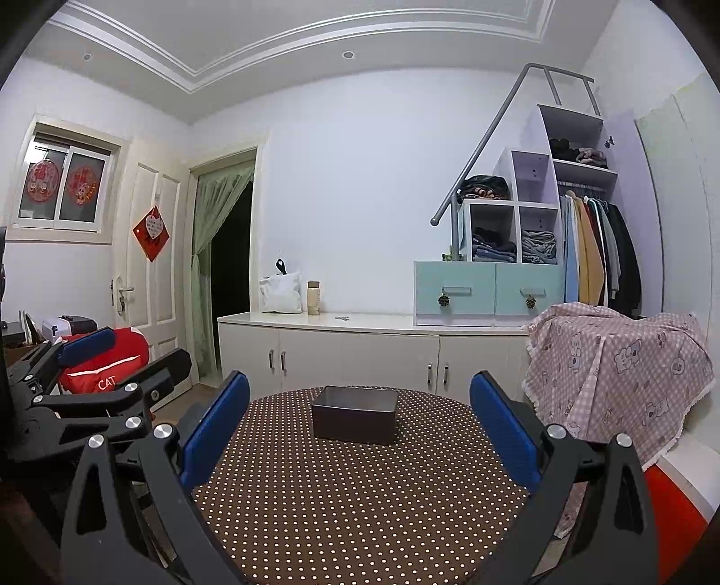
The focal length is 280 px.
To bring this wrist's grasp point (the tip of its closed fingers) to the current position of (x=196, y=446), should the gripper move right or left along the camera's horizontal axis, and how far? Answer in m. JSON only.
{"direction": "left", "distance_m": 0.053}

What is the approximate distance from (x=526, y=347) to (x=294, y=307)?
1295 millimetres

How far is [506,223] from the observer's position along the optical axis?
1.253 m

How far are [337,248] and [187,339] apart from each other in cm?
160.7

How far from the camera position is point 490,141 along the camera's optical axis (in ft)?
4.702

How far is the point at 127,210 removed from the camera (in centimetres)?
133.4

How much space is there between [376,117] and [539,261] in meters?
1.360

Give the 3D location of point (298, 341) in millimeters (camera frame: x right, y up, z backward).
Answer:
(-281, -216, -1272)

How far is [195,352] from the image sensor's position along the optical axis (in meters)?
2.237

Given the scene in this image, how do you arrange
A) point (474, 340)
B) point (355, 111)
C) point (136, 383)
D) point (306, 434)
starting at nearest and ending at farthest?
point (136, 383) < point (306, 434) < point (474, 340) < point (355, 111)

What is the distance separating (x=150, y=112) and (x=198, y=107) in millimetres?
512

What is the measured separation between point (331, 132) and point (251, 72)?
94.0 cm

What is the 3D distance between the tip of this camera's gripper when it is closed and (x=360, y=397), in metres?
0.379

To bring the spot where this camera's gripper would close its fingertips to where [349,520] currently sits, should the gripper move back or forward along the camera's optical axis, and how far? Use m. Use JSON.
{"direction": "forward", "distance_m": 0.119}

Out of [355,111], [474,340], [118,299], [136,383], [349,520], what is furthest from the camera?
[355,111]

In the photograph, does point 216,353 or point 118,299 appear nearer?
point 118,299

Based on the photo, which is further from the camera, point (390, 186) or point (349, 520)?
point (390, 186)

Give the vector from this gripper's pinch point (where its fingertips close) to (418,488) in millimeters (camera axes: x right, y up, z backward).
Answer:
(80, -224, -174)

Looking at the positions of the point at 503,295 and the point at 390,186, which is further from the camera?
the point at 390,186

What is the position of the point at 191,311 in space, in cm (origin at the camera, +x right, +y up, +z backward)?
(-149.4, -14.5, -217.5)

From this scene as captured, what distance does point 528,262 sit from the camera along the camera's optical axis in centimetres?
113.5

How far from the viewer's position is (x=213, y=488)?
27.1cm

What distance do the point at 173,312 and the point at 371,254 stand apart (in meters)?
1.676

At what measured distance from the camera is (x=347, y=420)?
0.429 meters

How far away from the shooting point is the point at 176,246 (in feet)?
6.463

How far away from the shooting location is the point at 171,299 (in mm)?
1927

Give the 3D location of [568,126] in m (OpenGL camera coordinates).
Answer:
(1.237, 0.993, -1.066)
